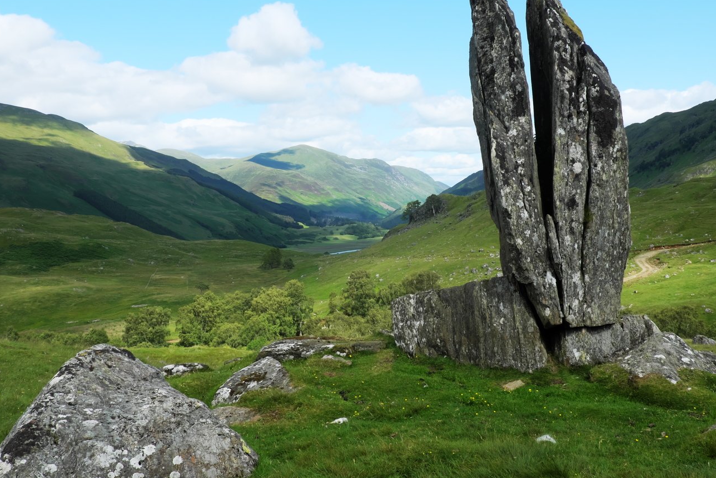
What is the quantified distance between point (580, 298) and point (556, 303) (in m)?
1.51

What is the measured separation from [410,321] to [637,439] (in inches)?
791

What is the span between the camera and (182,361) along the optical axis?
4935 centimetres

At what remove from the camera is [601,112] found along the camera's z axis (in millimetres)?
27853

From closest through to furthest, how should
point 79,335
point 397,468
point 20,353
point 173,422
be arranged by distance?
point 397,468, point 173,422, point 20,353, point 79,335

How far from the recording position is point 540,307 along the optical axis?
90.8ft

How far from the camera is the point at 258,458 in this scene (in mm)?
15323

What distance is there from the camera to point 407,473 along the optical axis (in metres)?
12.8

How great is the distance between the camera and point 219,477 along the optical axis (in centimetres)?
1396

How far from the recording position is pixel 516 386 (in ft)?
82.4

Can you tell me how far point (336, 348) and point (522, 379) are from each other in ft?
50.1

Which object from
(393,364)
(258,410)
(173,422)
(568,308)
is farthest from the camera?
(393,364)

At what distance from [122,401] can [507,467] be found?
13032 millimetres

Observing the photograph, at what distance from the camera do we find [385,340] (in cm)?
3964

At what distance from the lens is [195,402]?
17369 mm

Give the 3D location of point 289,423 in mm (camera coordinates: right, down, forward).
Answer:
(-3004, 8331, 20869)

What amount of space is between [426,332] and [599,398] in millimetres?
12796

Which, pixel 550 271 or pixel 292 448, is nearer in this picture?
pixel 292 448

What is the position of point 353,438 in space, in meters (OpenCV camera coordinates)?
(-0.11, 7.61, 17.52)

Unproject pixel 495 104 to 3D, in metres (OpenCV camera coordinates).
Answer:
(8.76, -8.40, 29.25)

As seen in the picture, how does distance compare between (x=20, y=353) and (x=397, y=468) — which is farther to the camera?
(x=20, y=353)

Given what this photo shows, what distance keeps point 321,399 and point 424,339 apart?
11195 millimetres

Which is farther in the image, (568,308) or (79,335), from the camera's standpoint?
(79,335)
